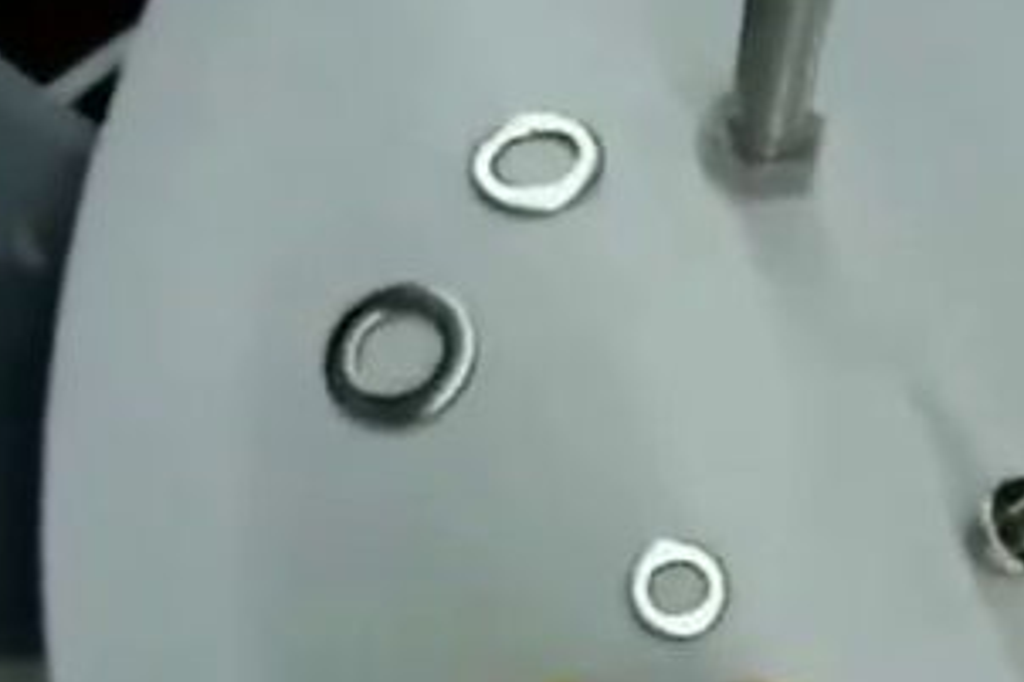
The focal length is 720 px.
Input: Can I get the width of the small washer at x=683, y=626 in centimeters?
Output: 1.8cm
